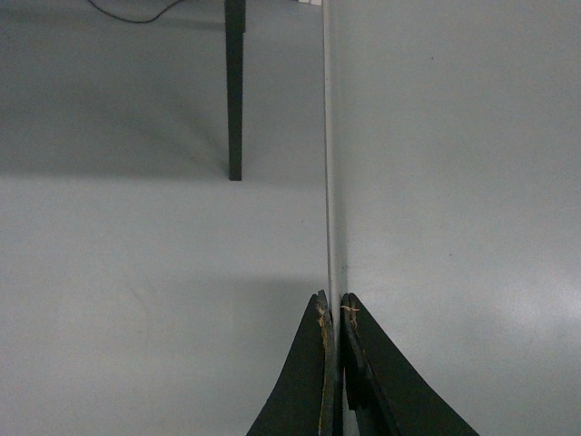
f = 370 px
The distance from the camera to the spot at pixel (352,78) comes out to 135 millimetres.
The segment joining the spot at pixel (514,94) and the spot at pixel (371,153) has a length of 70 millimetres.
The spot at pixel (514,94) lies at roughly 147 millimetres from the camera.
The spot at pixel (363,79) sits 136 millimetres from the camera.
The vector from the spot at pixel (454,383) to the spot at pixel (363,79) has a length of 108 millimetres.
